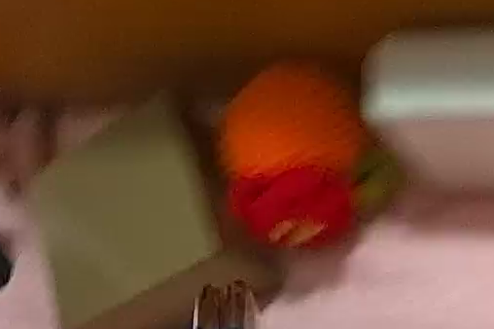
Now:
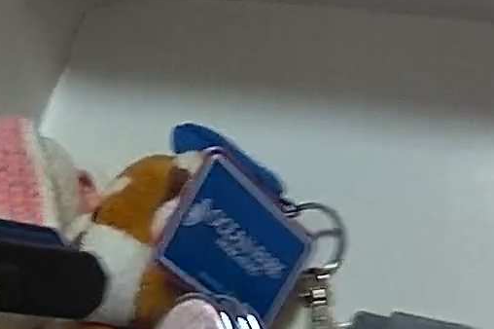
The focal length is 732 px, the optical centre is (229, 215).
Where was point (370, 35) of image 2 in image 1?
out of view
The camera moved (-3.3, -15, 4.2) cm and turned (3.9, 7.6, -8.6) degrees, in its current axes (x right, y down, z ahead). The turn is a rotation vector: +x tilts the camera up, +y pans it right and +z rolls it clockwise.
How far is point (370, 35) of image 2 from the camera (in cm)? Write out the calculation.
In image 1: out of view, so can't triangulate
Estimated depth ≈ 29.0 cm
